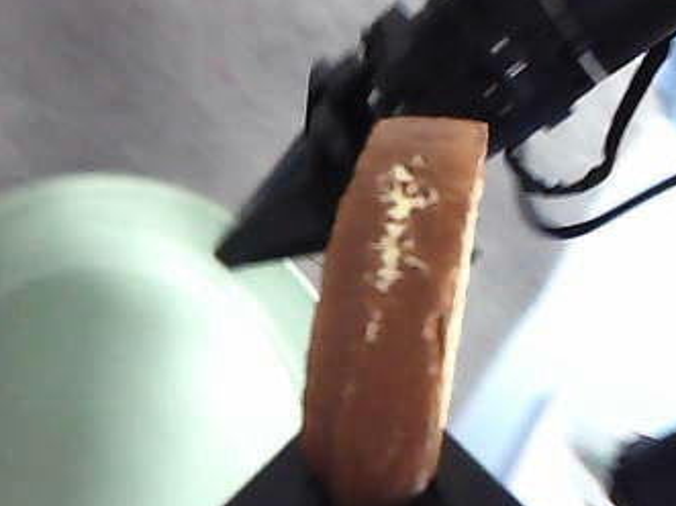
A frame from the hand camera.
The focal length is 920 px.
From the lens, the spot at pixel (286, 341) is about 0.448 meters away.
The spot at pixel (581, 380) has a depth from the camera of 0.630 meters.
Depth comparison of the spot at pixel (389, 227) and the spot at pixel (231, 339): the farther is the spot at pixel (231, 339).
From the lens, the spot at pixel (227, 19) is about 0.596 meters away.
